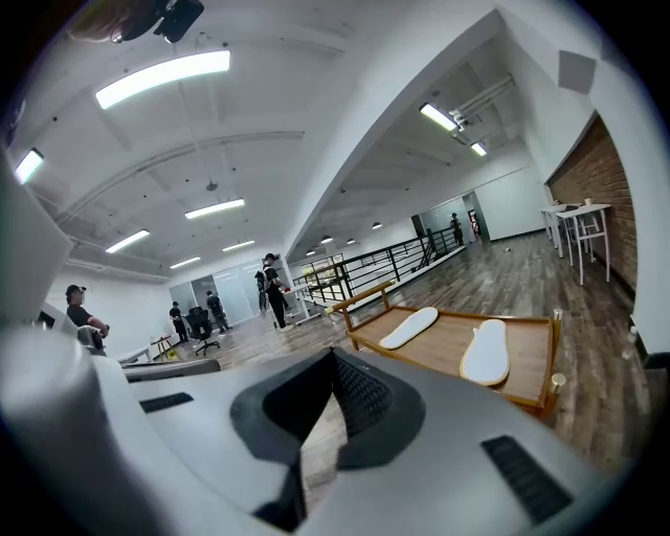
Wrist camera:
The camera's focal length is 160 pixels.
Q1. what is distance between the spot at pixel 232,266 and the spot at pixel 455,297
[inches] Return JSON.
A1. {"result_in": 260.9}

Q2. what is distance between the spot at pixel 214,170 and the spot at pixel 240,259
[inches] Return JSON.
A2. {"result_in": 144.8}

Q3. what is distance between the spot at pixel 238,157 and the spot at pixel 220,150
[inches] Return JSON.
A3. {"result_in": 15.7}

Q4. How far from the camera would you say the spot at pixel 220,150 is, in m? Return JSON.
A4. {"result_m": 2.007}

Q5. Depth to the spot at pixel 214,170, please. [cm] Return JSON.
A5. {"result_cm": 239.8}

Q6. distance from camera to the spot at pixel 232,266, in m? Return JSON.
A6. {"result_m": 5.445}

